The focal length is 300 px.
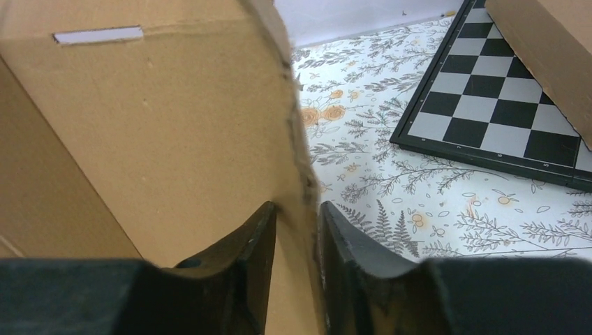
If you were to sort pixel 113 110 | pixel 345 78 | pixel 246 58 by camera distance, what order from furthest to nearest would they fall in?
pixel 345 78 > pixel 113 110 > pixel 246 58

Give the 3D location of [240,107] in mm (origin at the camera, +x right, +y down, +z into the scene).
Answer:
(-25, -27, 127)

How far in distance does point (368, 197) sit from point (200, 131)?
8.81 inches

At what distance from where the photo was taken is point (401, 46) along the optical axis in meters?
0.456

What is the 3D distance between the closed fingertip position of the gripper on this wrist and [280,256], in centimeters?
3.1

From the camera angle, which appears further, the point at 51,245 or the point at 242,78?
the point at 51,245

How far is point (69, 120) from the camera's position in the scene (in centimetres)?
16.2

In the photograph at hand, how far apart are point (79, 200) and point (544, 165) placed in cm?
36.3

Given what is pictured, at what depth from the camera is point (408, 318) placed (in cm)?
3.8

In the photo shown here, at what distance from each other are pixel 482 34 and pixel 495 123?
0.158m

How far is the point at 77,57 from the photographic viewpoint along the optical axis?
0.139 metres

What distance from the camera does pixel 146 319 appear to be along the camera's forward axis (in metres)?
0.033

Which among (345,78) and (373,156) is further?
(345,78)

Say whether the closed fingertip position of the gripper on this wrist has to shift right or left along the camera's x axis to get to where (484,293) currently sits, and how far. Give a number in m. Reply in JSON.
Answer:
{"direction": "right", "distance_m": 0.020}

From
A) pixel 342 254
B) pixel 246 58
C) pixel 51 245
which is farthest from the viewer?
pixel 51 245

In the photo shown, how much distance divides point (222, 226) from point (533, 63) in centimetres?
35.5

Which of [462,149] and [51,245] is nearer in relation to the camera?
[51,245]

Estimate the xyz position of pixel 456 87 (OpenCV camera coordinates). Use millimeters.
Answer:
(181, -96, 346)

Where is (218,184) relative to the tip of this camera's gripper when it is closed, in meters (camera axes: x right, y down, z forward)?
(-0.040, -0.011, 0.004)

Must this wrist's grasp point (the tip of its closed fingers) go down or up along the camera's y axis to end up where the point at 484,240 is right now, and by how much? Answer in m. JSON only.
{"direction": "down", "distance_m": 0.042}

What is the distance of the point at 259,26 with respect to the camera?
0.108m

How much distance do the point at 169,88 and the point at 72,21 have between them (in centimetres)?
5.2

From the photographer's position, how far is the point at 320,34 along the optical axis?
1.788 feet

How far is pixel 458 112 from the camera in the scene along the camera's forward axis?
32.5 centimetres

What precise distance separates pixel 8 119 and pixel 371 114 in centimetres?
34.4

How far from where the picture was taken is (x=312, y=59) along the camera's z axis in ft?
1.676

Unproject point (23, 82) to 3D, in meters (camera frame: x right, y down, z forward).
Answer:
(-0.144, -0.047, 0.156)
